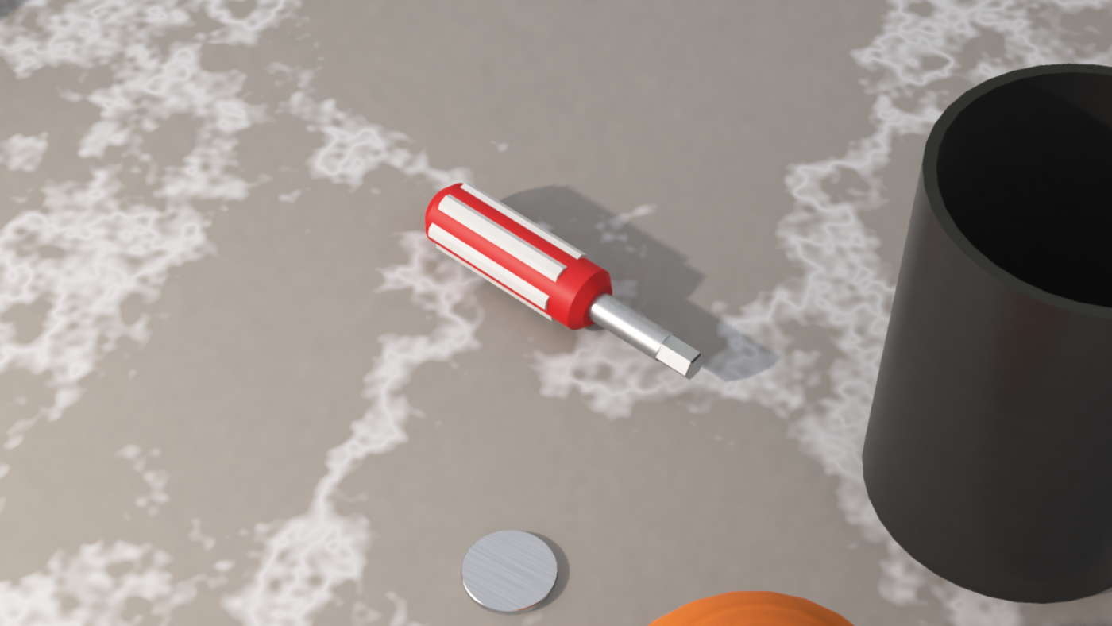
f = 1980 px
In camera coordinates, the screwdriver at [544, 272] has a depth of 52.6 cm.
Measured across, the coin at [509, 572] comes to 2.3 cm.
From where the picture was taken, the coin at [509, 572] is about 48.3 cm away.
